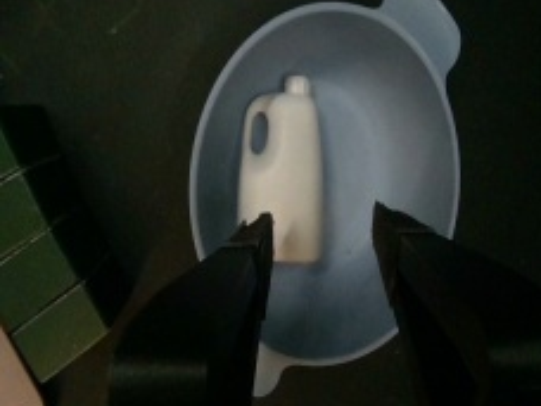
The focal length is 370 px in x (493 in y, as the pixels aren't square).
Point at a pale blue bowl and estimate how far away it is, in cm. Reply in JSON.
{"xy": [331, 141], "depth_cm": 20.6}
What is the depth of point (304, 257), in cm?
18.4
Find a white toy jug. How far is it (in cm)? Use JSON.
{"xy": [285, 165], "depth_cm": 18.0}
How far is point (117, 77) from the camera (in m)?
0.20
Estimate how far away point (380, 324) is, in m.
0.18
